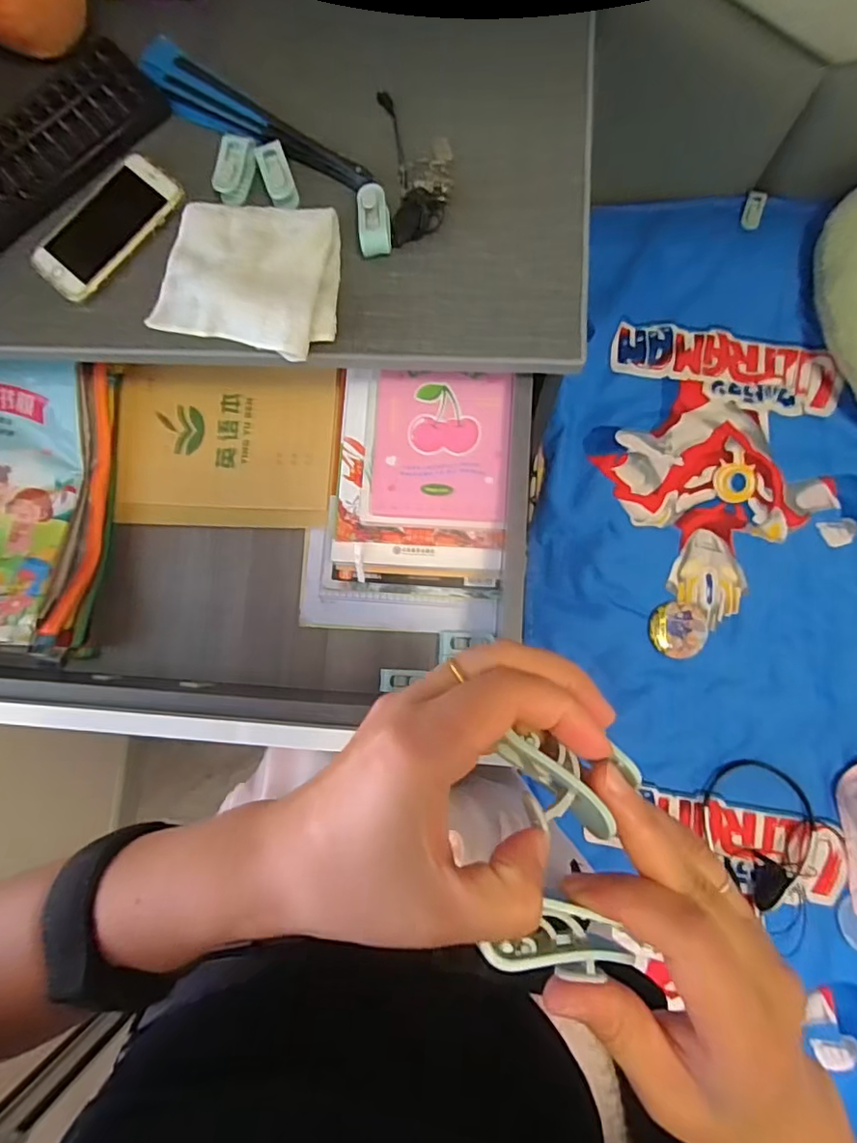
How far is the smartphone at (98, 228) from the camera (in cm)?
51.5
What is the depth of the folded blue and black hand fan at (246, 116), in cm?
51.2
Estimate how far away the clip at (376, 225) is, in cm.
48.8
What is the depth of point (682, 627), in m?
0.737
